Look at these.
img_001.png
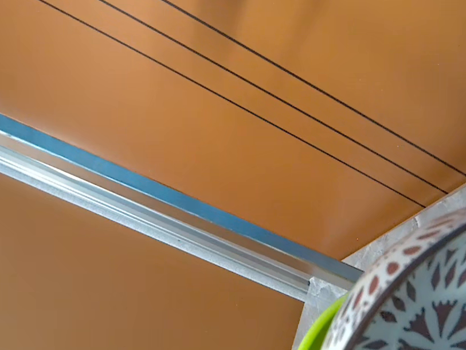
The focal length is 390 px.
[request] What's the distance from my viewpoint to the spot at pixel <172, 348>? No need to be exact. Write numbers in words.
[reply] Sixty-four centimetres.
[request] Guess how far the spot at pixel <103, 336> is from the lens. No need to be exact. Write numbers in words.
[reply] Sixty-three centimetres.
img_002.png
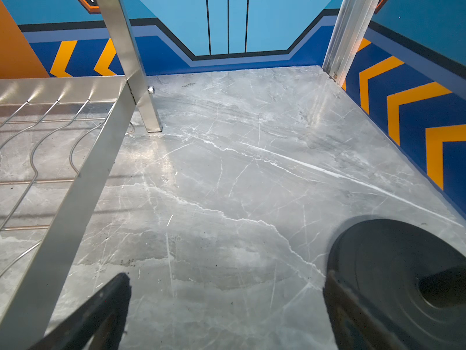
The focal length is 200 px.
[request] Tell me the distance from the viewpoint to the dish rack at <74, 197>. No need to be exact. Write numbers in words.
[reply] Thirteen centimetres.
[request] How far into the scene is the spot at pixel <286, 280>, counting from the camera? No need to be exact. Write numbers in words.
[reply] Sixteen centimetres.
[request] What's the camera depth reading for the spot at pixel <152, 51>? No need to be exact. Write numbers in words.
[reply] Thirty-eight centimetres.
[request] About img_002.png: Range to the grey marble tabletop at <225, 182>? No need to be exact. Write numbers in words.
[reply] Twenty-two centimetres.
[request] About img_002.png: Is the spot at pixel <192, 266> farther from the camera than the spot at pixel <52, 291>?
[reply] Yep.
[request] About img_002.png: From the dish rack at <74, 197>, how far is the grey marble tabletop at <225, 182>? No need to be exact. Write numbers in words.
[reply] Fourteen centimetres.
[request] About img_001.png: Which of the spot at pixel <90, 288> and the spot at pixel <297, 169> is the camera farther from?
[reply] The spot at pixel <90, 288>.
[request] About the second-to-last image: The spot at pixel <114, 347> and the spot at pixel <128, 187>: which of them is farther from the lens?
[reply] The spot at pixel <114, 347>.
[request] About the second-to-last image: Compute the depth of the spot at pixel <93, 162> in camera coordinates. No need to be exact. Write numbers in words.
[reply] Twenty-four centimetres.
